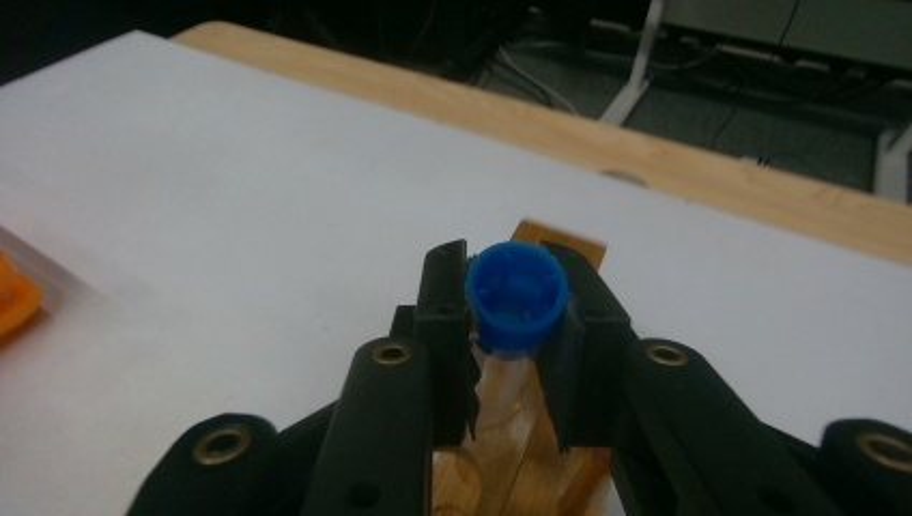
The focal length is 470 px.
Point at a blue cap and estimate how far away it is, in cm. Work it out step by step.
Position in the image: (517, 291)
Edges: (517, 244), (517, 353)
Size in pixels = 353 - 244 = 109 px
Actual size ≈ 2.0 cm
Distance from the camera = focal length * actual size / size in pixels = 470 * 2.0 / 109 = 8.6 cm
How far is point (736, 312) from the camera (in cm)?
25.9
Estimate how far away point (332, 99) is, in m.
0.418
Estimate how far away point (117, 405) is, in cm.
22.8
